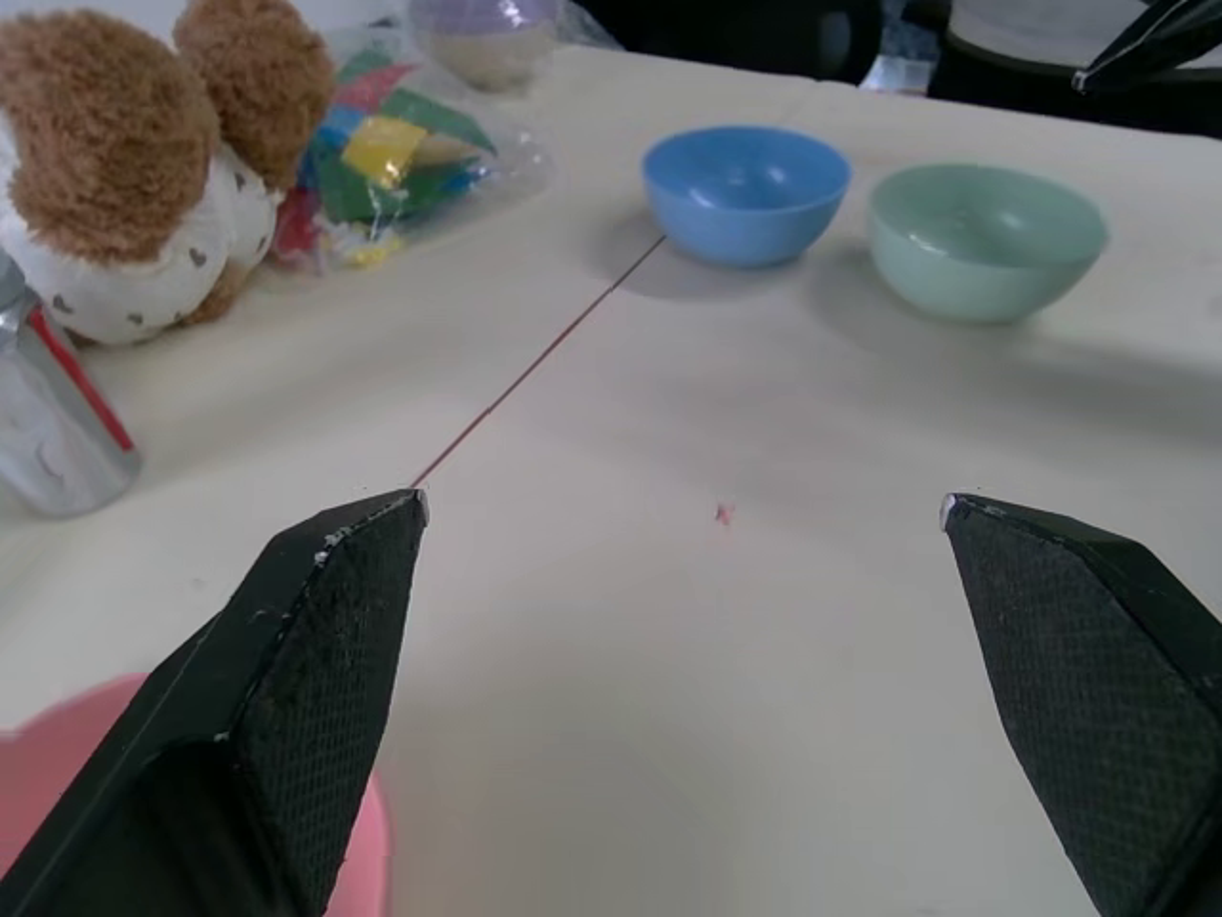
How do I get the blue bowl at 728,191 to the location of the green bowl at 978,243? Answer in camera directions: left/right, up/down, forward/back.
right by 0.141 m, then down by 0.042 m, then back by 0.036 m
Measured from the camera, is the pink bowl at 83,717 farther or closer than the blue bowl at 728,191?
closer
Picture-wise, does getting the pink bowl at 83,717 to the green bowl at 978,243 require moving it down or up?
up
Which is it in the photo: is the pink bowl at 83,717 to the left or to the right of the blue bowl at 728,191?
left
